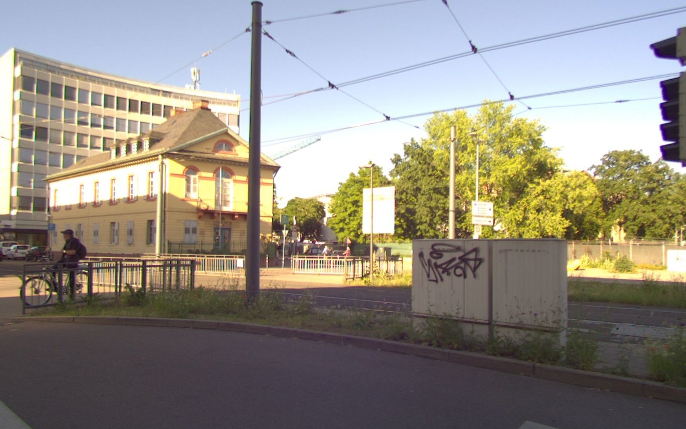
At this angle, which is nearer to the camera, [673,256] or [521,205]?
[673,256]

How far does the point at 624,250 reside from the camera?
4388 centimetres

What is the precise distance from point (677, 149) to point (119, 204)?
4412 centimetres

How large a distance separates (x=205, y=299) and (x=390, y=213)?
5235 cm

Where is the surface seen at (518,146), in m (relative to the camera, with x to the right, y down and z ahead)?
(25.03, -9.34, 66.66)

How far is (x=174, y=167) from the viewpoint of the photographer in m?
37.8

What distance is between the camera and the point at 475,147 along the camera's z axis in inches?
2266

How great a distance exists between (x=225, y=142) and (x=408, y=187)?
32184 mm

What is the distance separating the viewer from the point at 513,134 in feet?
198

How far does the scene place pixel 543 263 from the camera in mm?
5558

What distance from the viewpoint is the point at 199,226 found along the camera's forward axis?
1524 inches

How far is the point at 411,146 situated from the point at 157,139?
131 feet

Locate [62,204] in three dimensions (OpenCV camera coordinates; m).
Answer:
(-31.37, -1.02, 50.90)

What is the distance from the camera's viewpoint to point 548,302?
5.45 metres

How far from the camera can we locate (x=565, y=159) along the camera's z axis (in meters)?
60.5

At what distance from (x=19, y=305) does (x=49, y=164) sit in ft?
219

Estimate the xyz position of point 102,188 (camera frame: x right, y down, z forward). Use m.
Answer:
(-23.51, -2.48, 44.73)

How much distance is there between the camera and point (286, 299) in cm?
995

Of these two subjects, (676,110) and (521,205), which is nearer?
(676,110)

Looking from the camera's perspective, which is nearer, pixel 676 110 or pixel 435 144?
pixel 676 110

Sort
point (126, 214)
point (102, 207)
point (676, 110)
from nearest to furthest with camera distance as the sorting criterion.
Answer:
point (676, 110) → point (126, 214) → point (102, 207)

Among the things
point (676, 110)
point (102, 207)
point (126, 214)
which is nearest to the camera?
point (676, 110)

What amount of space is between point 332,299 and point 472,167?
53736mm
